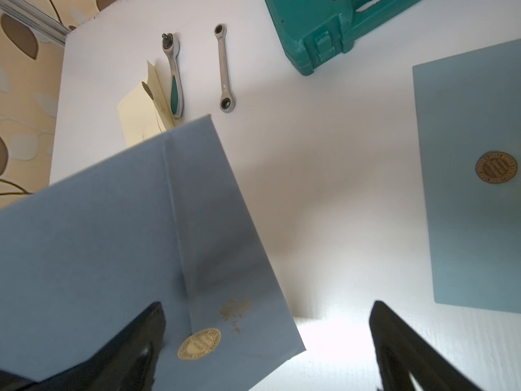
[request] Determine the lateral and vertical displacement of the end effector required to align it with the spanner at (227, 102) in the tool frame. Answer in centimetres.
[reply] Left by 5.8 centimetres, up by 5.3 centimetres.
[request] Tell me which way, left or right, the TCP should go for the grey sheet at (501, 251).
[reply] Right.
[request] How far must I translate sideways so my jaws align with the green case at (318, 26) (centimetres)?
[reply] Right by 5.5 centimetres.
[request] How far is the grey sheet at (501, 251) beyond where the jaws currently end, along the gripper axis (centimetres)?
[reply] 8.5 centimetres.
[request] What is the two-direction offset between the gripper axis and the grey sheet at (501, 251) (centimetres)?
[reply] Right by 20.2 centimetres, down by 3.9 centimetres.
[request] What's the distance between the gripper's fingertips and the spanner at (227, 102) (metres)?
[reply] 0.300 metres.
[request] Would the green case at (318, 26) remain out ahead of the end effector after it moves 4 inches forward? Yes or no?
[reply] Yes.
